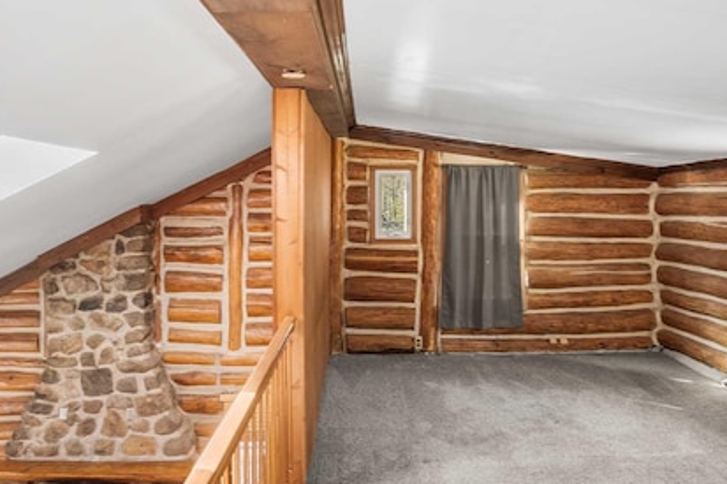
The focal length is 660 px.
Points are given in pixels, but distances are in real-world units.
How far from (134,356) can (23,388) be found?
125 cm

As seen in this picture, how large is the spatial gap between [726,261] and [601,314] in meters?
1.57

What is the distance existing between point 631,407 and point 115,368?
5.00 metres

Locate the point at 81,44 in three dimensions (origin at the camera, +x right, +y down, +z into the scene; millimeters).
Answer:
(-991, -694, 2353)

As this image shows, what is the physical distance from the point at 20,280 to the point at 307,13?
563 centimetres

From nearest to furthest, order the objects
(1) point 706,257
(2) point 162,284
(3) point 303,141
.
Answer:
(3) point 303,141 < (1) point 706,257 < (2) point 162,284

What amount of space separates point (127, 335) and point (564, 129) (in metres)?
4.78

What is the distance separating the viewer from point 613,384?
565 centimetres

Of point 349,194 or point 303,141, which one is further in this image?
point 349,194

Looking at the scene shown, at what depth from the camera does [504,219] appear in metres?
6.93

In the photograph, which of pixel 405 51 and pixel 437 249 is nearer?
pixel 405 51

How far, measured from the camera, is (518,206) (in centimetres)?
696

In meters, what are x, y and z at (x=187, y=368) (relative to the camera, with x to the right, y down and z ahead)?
(-1.92, 1.38, 7.22)

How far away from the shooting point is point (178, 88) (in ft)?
11.1

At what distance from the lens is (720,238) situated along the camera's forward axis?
5.89 metres

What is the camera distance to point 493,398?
529 centimetres

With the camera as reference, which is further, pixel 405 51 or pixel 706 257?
pixel 706 257

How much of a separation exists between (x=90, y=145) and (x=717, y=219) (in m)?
5.28

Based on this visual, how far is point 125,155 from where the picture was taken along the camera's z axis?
14.2 ft

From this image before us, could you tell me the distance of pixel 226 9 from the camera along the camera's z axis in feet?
7.21

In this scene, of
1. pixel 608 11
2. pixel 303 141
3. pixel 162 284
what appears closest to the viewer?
pixel 608 11

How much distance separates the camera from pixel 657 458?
398 cm

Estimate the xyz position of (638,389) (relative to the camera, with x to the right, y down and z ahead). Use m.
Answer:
(2.32, 1.25, 5.48)
